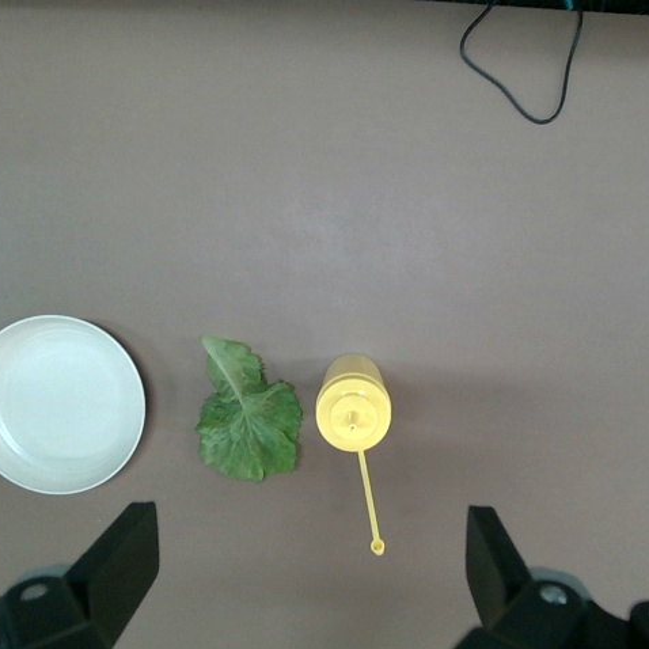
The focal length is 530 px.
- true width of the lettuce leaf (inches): 4.4
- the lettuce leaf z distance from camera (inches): 22.6
